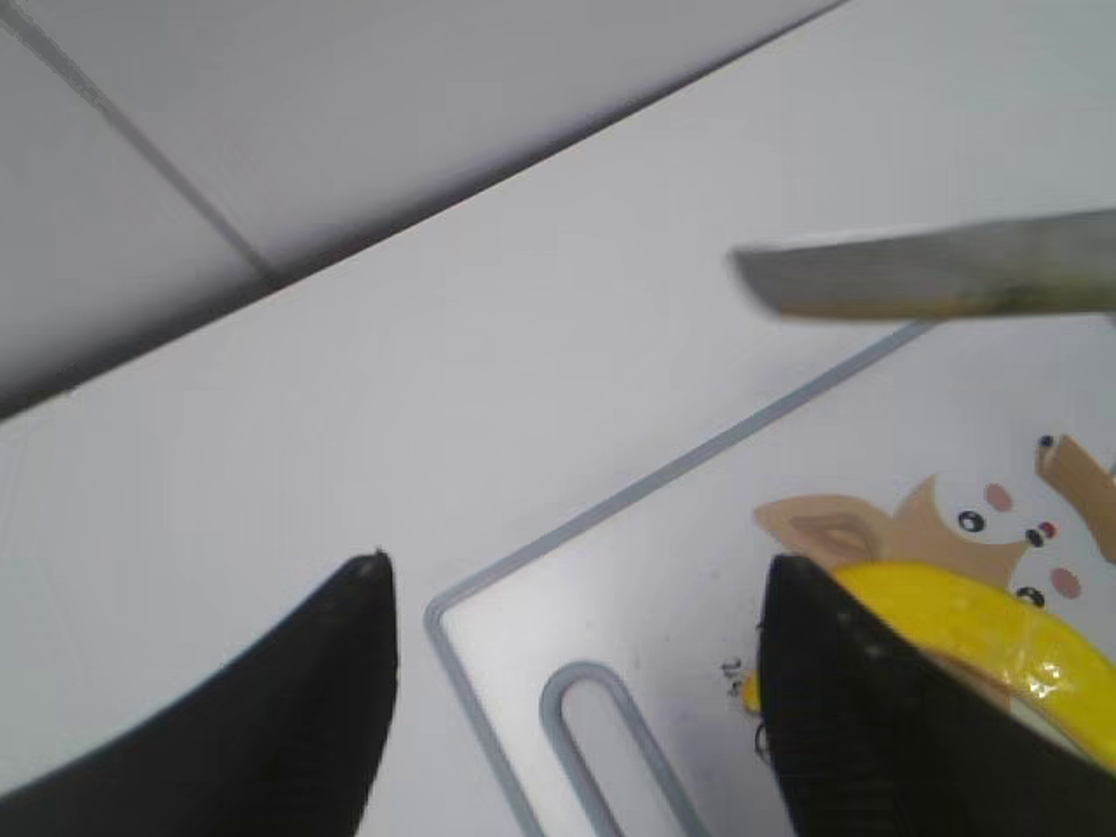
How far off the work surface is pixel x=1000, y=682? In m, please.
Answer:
Roughly 0.027 m.
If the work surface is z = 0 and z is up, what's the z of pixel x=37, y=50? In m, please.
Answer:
Roughly 0.181 m.
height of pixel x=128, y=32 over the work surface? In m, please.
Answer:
Roughly 0.171 m.
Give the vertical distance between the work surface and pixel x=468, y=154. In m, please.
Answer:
Roughly 0.017 m.
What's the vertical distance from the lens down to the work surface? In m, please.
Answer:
Roughly 0.402 m.
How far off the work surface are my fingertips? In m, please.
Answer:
Roughly 0.279 m.
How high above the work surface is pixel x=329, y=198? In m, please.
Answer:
Roughly 0.033 m.
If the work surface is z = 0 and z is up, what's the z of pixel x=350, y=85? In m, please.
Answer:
Roughly 0.100 m.
